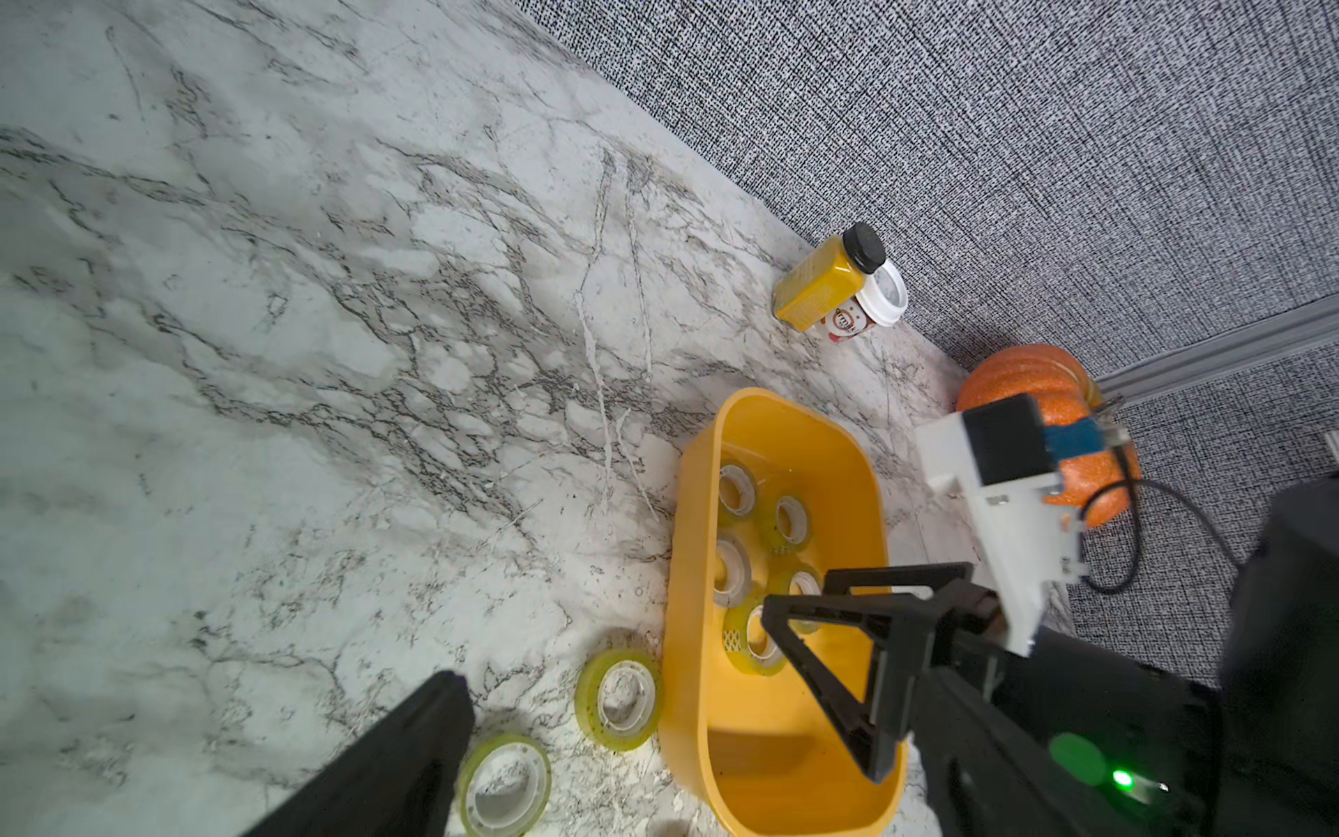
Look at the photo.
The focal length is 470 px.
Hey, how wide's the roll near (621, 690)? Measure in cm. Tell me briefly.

Maybe 4.9 centimeters.

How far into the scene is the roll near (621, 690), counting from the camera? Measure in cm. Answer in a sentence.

It's 26.8 centimeters away.

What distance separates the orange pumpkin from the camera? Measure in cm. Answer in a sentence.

That's 52.5 centimeters.

